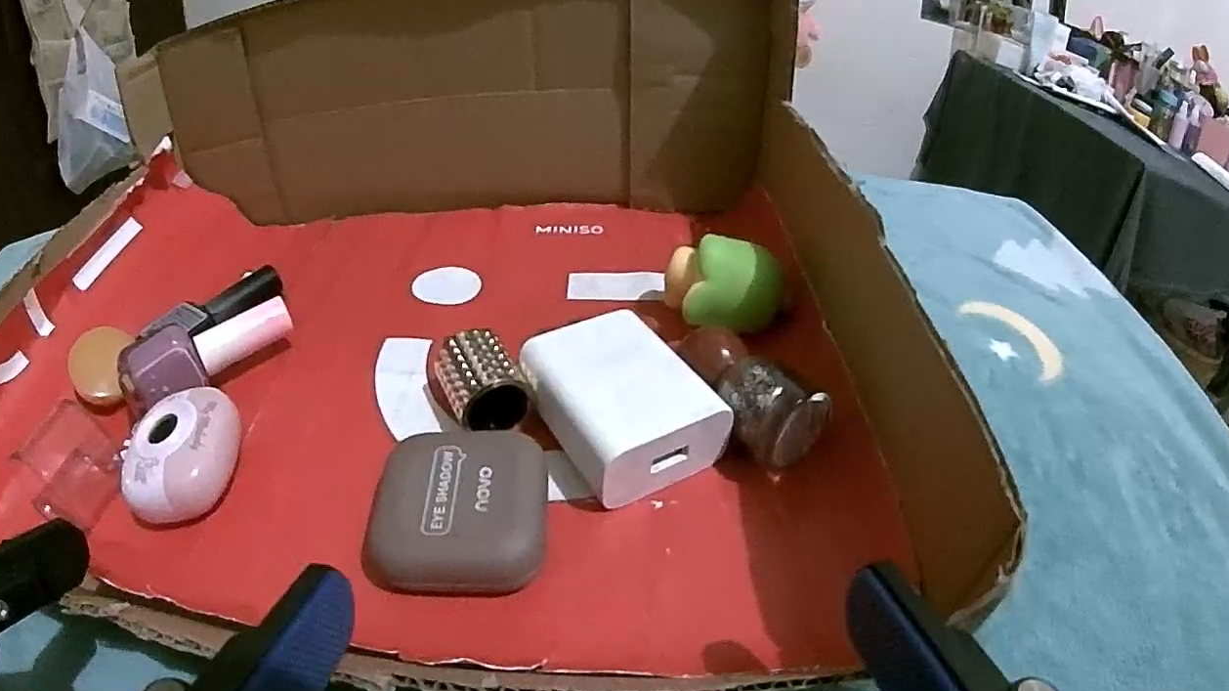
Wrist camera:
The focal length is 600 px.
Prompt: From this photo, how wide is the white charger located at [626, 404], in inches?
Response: 1.8 in

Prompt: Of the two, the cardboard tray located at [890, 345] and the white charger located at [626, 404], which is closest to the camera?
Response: The cardboard tray

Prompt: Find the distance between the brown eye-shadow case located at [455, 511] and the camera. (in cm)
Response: 15.2 cm

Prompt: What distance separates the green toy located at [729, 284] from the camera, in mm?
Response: 217 mm

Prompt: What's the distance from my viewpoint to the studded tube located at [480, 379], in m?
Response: 0.182 m

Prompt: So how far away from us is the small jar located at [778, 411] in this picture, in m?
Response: 0.173 m

